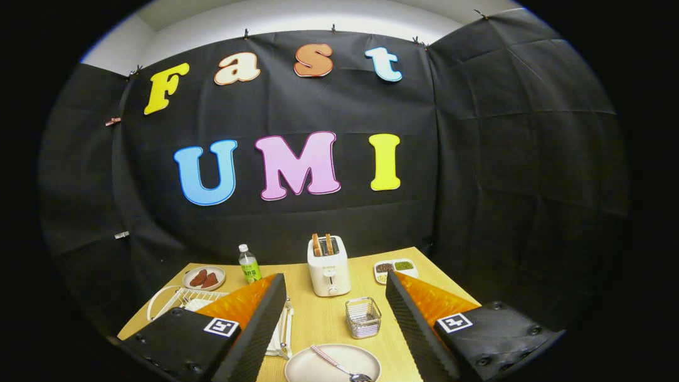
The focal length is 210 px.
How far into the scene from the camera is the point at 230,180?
812mm

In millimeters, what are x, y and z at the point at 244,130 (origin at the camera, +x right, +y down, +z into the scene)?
(-418, -309, 801)

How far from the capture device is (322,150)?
885mm

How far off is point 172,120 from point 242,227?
727mm

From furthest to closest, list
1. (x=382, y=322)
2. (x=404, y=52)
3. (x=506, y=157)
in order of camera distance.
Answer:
(x=404, y=52) > (x=506, y=157) > (x=382, y=322)

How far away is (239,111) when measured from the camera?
0.79 meters

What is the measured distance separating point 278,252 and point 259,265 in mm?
128

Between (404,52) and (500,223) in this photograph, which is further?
(404,52)

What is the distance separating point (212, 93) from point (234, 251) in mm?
884

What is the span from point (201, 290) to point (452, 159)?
1.33 metres

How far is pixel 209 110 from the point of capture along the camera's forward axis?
750mm

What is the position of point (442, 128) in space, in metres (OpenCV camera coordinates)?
(0.564, -0.389, 0.973)

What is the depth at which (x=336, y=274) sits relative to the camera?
22.27 inches

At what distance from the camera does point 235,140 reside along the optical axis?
2.618 feet

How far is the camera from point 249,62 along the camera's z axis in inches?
29.81

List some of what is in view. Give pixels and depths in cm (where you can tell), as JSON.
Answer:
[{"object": "pale round plate", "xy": [325, 373]}, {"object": "white toaster", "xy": [329, 265], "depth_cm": 56.6}, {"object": "small bottle", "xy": [249, 264], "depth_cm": 60.2}, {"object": "wooden table", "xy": [319, 317], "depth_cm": 49.6}, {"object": "small wire basket", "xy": [363, 317]}, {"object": "white dish rack", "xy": [187, 301], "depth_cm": 47.5}]

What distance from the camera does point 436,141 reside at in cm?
101.0

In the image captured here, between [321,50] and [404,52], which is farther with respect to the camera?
[404,52]
